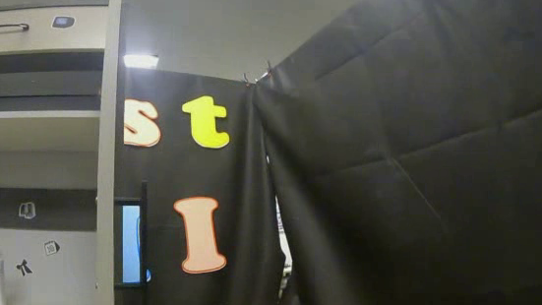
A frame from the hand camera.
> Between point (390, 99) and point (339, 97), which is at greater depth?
My answer is point (339, 97).
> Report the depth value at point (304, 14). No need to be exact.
Its depth is about 216 centimeters.
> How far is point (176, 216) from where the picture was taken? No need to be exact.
102 centimeters, roughly.
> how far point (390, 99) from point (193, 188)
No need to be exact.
I'd say 76 centimeters.
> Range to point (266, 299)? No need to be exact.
That's 107 centimeters.
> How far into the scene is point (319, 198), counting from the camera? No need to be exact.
The camera is 104 centimeters from point (319, 198).
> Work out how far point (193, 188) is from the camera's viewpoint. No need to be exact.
The camera is 111 centimeters from point (193, 188).
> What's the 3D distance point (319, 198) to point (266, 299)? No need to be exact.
Roughly 47 centimeters.
